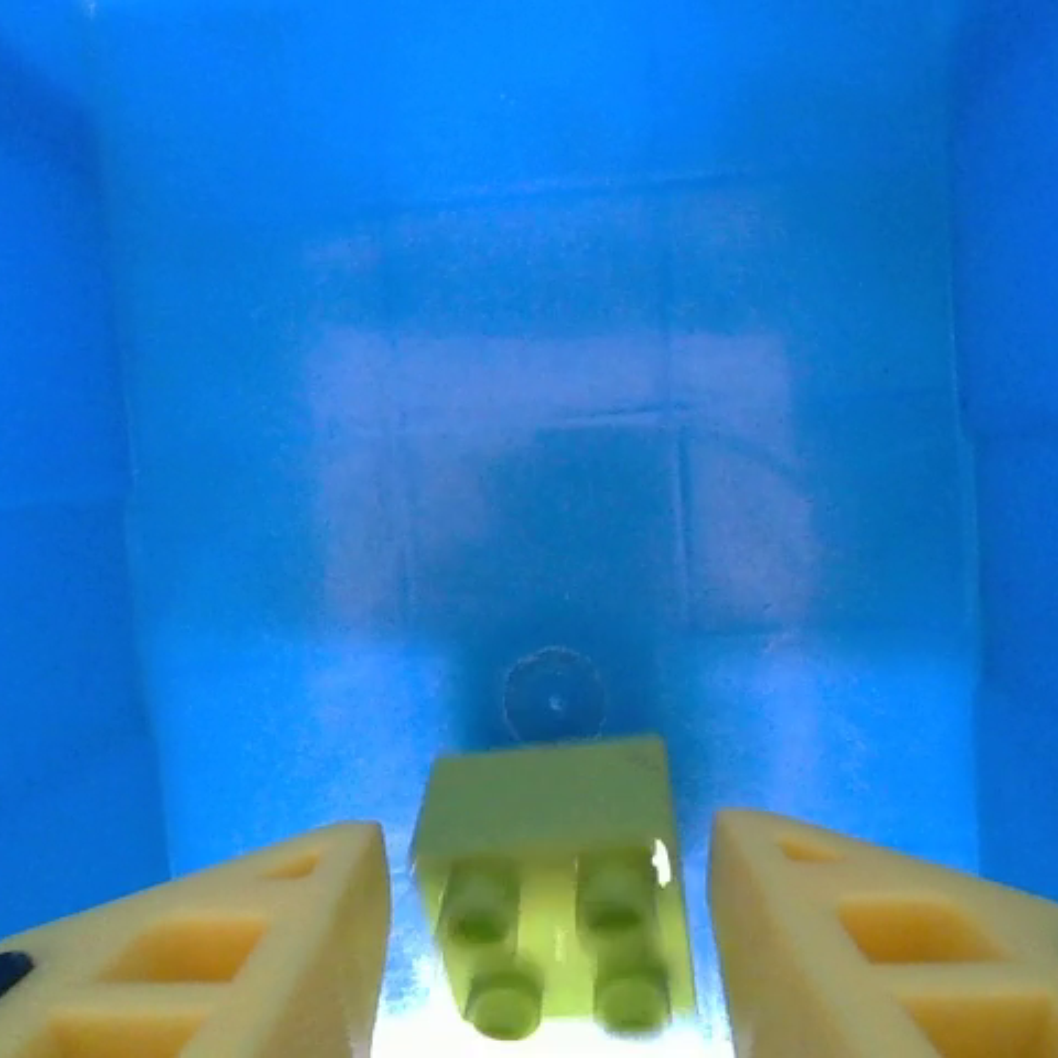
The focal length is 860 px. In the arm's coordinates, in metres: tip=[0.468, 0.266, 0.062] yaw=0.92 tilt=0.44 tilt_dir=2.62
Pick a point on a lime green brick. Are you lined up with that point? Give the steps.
Lime green brick: at (558, 880)
Going straight down, the gripper lands at: (550, 844)
Gap right in the picture ~ 0.002 m
Gap up in the picture ~ -0.004 m
Picture right, in the arm's axes = (cos(yaw), sin(yaw)) = (cos(0.92), sin(0.92)) = (0.606, 0.796)
Picture up, in the arm's axes = (-sin(yaw), cos(yaw)) = (-0.796, 0.606)
Move = gap right * picture right + gap up * picture up = 0.002 * (0.606, 0.796) + (-0.004) * (-0.796, 0.606) = (0.004, -0.001) m
Target = tip + move = (0.468, 0.266) + (0.004, -0.001) = (0.472, 0.265) m
Length of the move = sqrt(0.004**2 + (-0.001)**2) = 0.004 m
Lined up (within 0.02 m)? 0.004 < 0.02, so yes
